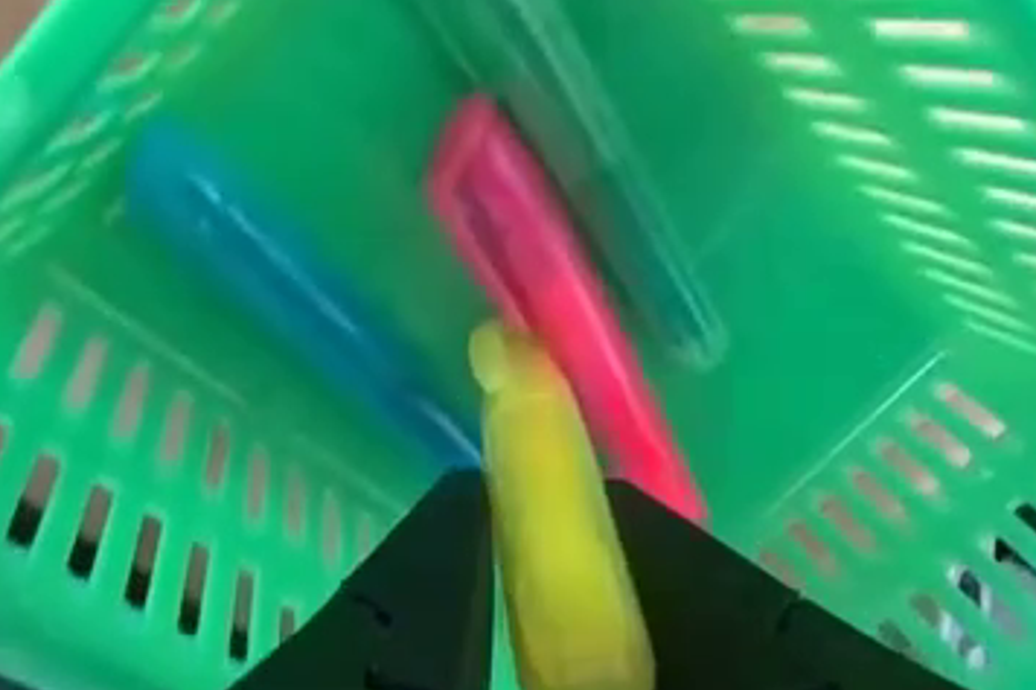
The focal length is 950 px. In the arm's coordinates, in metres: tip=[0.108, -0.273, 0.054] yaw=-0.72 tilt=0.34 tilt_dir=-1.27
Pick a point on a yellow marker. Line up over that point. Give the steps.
Yellow marker: pixel (563, 534)
Spot straight below the gripper: (458, 355)
Error right in the picture ≈ -0.007 m (measured parallel to the ground, though from here the point appears right of the landing spot)
Error up in the picture ≈ 0.014 m (measured parallel to the ground, though from here the point appears below the landing spot)
Picture right, in the arm's axes = (cos(yaw), sin(yaw)) = (cos(-0.72), sin(-0.72)) = (0.752, -0.659)
Picture up, in the arm's axes = (-sin(yaw), cos(yaw)) = (0.659, 0.752)
Move = error right × picture right + error up × picture up = -0.007 × (0.752, -0.659) + 0.014 × (0.659, 0.752) = (0.004, 0.015) m
Goal = tip + move = (0.108, -0.273) + (0.004, 0.015) = (0.112, -0.258) m
Length of the move = √(0.004² + 0.015²) = 0.016 m
Lined up before moving (within 0.02 m)? 0.016 < 0.02, so yes
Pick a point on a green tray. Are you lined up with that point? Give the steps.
Green tray: pixel (923, 141)
Spot straight below the gripper: (458, 355)
Error right in the picture ≈ 0.052 m
Error up in the picture ≈ 0.036 m
Picture right, in the arm's axes = (cos(yaw), sin(yaw)) = (cos(-0.72), sin(-0.72)) = (0.752, -0.659)
Picture up, in the arm's axes = (-sin(yaw), cos(yaw)) = (0.659, 0.752)
Move = error right × picture right + error up × picture up = 0.052 × (0.752, -0.659) + 0.036 × (0.659, 0.752) = (0.063, -0.007) m
Goal = tip + move = (0.108, -0.273) + (0.063, -0.007) = (0.171, -0.280) m
Length of the move = √(0.063² + (-0.007)²) = 0.063 m
Lined up (within 0.02 m)? 0.063 ≥ 0.02, so no
